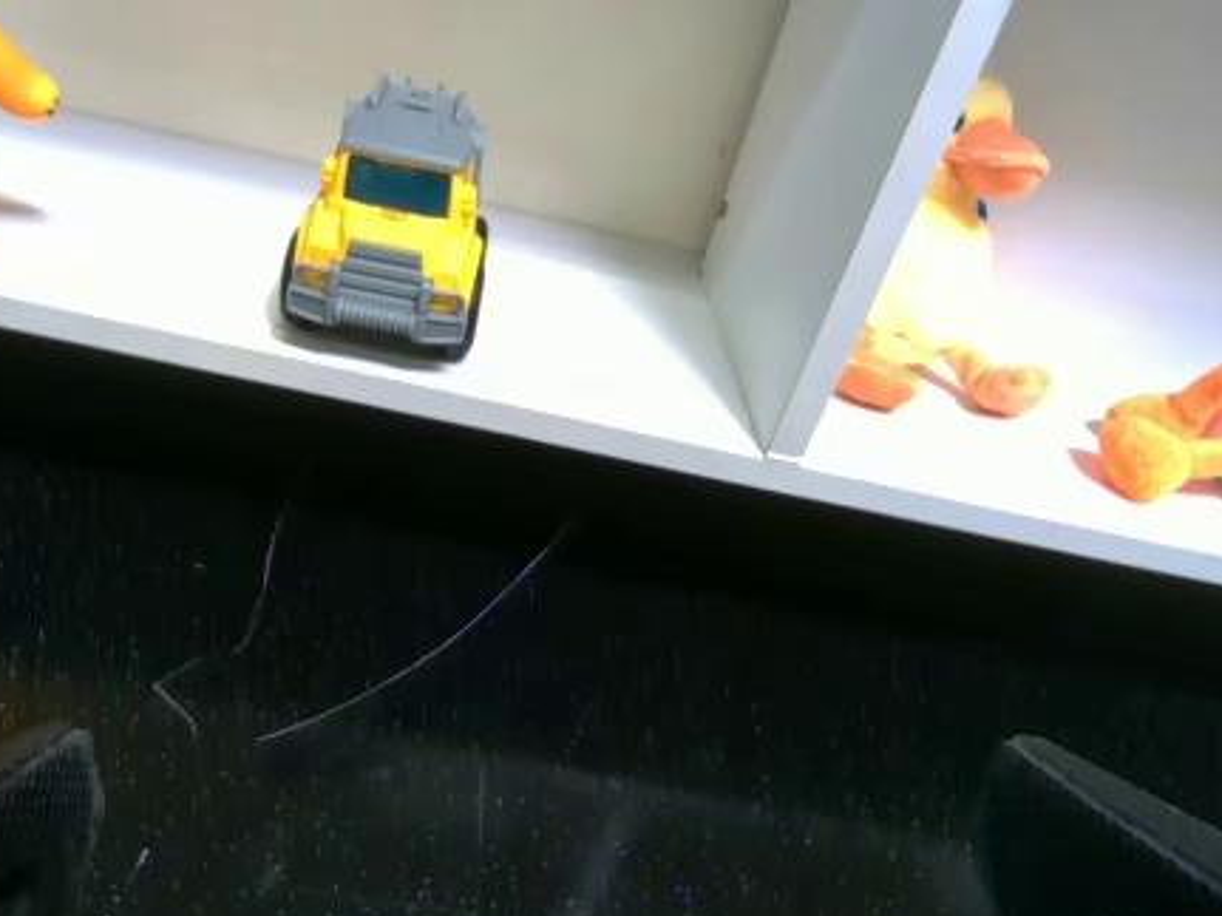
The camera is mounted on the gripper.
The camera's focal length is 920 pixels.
### At a 0.04 metres opening, is the truck at pixel (384, 259) narrow enough for the gripper fingers? (Y/N)
N.

### Which way along the image's horizontal axis does the truck at pixel (384, 259) need to go to meet the yellow duck at pixel (934, 307)? Reply with left or right.
Right.

